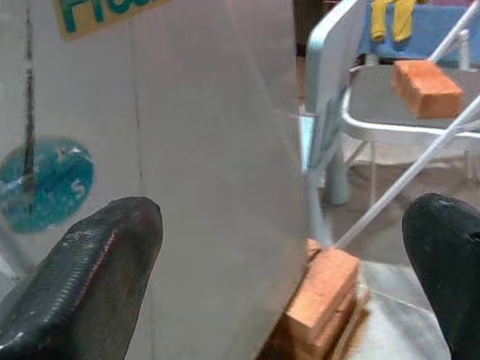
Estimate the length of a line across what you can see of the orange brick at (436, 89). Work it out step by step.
Physical span ≈ 15.7 cm
Endpoints: (396, 89), (460, 89)
Span in the image = 460 - 396 = 64 px
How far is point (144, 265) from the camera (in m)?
0.092
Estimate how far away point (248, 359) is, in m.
0.685
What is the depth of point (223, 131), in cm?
46.4
